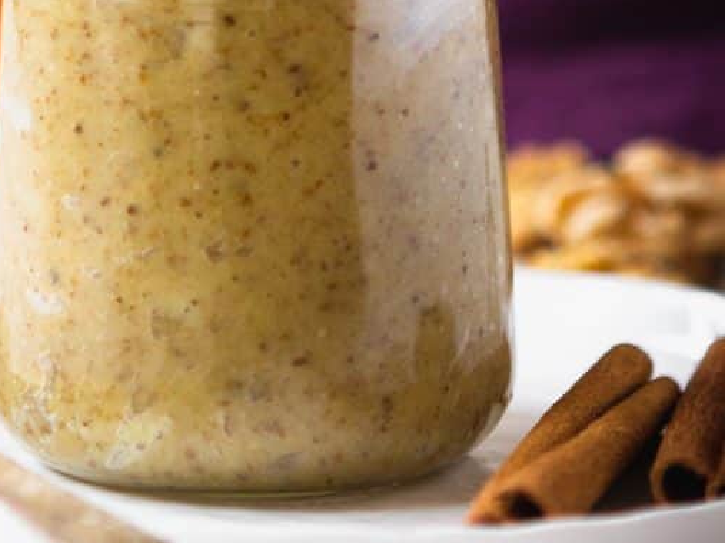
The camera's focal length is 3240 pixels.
Measured from the camera, the cinnamon stick at (587, 459) is 38.1 cm away.
